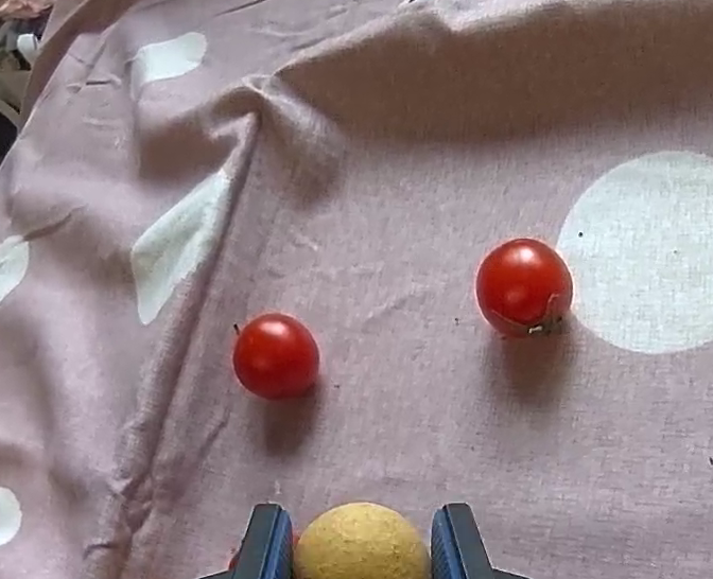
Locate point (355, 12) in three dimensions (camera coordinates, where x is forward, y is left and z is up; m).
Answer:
(0.323, 0.001, 0.146)

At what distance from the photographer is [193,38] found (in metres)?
0.40

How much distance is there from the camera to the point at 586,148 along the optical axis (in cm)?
21.2

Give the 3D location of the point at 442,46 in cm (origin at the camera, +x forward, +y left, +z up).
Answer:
(23.2, -3.2, 9.2)

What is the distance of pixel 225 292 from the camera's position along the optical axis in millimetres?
239

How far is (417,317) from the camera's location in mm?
213

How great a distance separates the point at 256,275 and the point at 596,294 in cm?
12.6

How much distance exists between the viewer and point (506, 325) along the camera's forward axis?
0.18 m

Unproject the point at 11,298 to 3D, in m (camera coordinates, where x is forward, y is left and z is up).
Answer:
(0.350, 0.204, -0.001)

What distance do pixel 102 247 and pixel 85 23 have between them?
31.1 cm

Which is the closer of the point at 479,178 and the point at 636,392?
the point at 636,392

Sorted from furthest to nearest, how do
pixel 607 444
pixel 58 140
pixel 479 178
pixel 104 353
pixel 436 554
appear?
pixel 58 140
pixel 104 353
pixel 479 178
pixel 607 444
pixel 436 554

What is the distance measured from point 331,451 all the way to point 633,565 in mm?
101

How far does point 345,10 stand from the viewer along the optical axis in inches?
12.96

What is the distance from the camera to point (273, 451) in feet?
0.70

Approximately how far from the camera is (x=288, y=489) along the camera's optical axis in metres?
0.20

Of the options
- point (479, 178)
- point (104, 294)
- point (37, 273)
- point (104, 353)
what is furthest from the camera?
point (37, 273)

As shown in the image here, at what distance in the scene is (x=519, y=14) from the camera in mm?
216

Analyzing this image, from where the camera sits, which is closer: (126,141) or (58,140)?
(126,141)

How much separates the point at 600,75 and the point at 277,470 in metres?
0.17

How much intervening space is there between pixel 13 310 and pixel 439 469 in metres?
0.27

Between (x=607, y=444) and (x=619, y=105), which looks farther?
(x=619, y=105)

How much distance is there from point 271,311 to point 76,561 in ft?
0.39
